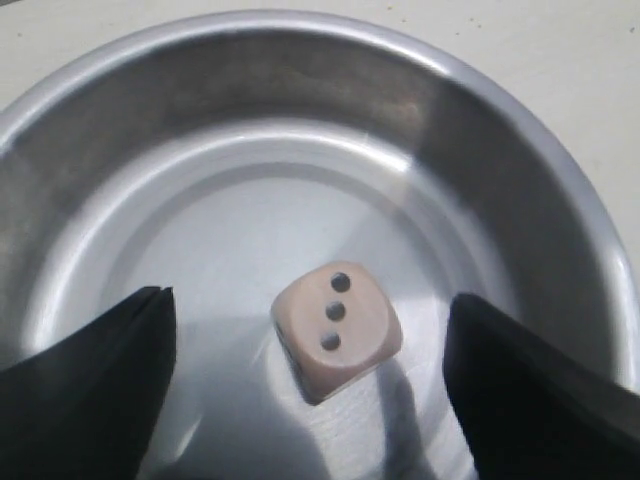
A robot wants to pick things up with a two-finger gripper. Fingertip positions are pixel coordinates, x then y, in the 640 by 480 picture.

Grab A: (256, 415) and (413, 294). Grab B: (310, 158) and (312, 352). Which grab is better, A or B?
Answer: A

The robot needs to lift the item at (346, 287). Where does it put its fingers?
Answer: [[251, 379], [403, 296]]

